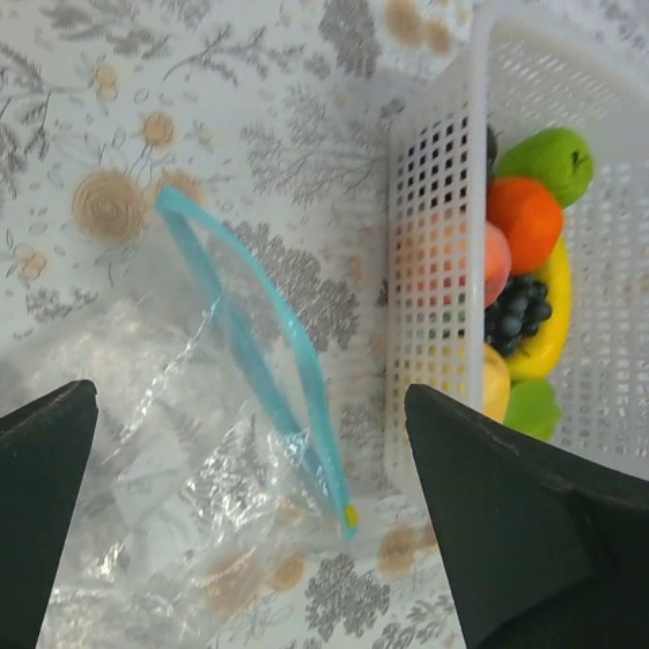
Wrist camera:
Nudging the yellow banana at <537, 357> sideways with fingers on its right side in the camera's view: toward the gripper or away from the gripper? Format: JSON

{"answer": "toward the gripper"}

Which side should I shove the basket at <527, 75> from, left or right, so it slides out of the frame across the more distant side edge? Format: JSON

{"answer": "right"}

